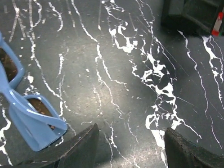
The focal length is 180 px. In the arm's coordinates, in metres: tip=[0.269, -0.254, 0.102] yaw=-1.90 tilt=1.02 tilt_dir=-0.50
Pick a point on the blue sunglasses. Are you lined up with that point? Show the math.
Blue sunglasses: at (25, 113)
Spot straight below the gripper: (113, 130)
Offset right in the picture ≈ -0.098 m
Offset up in the picture ≈ 0.016 m
Picture right, in the arm's axes = (cos(yaw), sin(yaw)) = (cos(-1.90), sin(-1.90)) = (-0.323, -0.946)
Picture up, in the arm's axes = (-sin(yaw), cos(yaw)) = (0.946, -0.323)
Move = offset right × picture right + offset up × picture up = -0.098 × (-0.323, -0.946) + 0.016 × (0.946, -0.323) = (0.047, 0.088) m
Goal = tip + move = (0.269, -0.254) + (0.047, 0.088) = (0.316, -0.166) m
Distance to move = √(0.047² + 0.088²) = 0.100 m
Lined up (within 0.02 m)? 0.100 ≥ 0.02, so no
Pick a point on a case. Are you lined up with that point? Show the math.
Case: at (185, 14)
Spot straight below the gripper: (113, 130)
Offset right in the picture ≈ 0.081 m
Offset up in the picture ≈ 0.146 m
Picture right, in the arm's axes = (cos(yaw), sin(yaw)) = (cos(-1.90), sin(-1.90)) = (-0.323, -0.946)
Picture up, in the arm's axes = (-sin(yaw), cos(yaw)) = (0.946, -0.323)
Move = offset right × picture right + offset up × picture up = 0.081 × (-0.323, -0.946) + 0.146 × (0.946, -0.323) = (0.112, -0.124) m
Goal = tip + move = (0.269, -0.254) + (0.112, -0.124) = (0.381, -0.378) m
Distance to move = √(0.112² + (-0.124)²) = 0.167 m
Lined up (within 0.02 m)? 0.167 ≥ 0.02, so no
